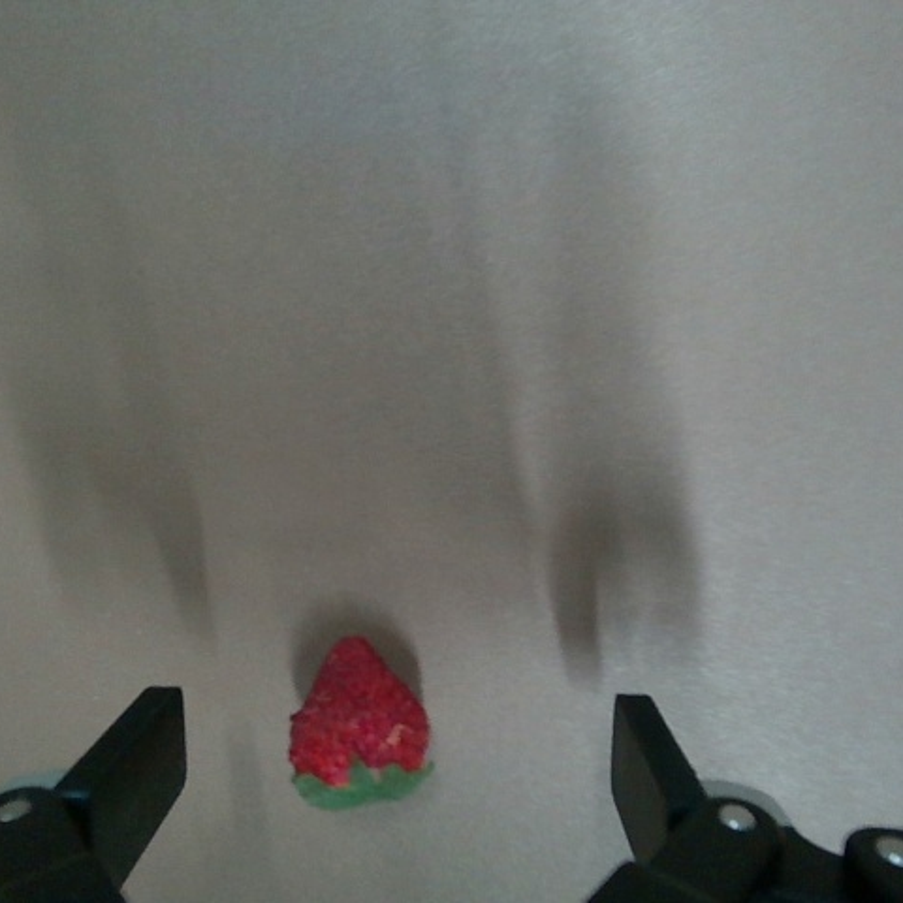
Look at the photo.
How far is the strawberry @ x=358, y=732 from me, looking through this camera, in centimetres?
Around 15.3 cm.
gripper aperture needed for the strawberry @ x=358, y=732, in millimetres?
It measures about 29 mm.
